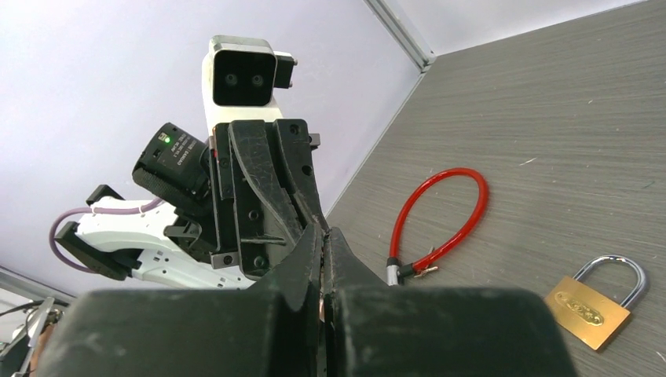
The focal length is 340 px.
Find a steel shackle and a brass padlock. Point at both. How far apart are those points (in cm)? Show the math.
Steel shackle: at (602, 259), depth ~ 37.1 cm
Brass padlock: at (588, 313), depth ~ 34.2 cm
Offset in the image plane ~ 6.2 cm
Depth offset = 37.1 - 34.2 = 2.9 cm
Straight-line distance = sqrt(offset in the image plane**2 + depth offset**2) = sqrt(6.2**2 + 2.9**2) = 6.8 cm
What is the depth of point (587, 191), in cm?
43.0
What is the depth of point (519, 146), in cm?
55.1
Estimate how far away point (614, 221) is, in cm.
38.7
